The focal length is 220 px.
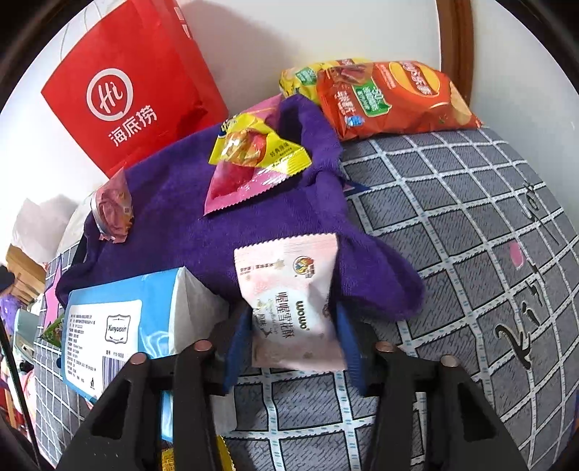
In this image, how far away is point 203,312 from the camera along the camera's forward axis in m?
0.108

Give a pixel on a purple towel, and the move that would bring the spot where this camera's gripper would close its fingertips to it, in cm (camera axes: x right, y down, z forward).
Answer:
(188, 225), offset (-10.0, -5.7, 6.5)

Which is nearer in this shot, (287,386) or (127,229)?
(287,386)

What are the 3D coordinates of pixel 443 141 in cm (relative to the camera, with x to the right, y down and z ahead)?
(16.2, -11.5, 18.2)

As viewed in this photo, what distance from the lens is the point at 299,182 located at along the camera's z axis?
0.169m

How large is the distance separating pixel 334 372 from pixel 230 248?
115mm

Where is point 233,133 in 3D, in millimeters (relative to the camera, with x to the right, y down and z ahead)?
(-49, -91, 158)

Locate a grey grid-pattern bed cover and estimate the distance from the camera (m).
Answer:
[452,225], 0.133 m

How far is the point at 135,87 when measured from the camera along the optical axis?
0.568 ft

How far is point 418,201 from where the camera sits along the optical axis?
0.491 feet

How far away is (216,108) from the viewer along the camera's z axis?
0.277 metres

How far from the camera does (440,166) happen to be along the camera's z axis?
0.165m

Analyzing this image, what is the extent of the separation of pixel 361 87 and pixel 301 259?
0.197 metres

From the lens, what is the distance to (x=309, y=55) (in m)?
0.277

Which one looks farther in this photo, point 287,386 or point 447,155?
point 447,155

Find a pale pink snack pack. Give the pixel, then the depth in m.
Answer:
(290, 301), 0.100 m

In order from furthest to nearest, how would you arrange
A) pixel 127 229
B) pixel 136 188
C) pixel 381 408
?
pixel 136 188 → pixel 127 229 → pixel 381 408

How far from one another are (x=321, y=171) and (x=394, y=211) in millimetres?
61

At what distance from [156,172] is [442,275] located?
33.6 centimetres

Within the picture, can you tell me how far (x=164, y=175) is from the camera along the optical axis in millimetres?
253
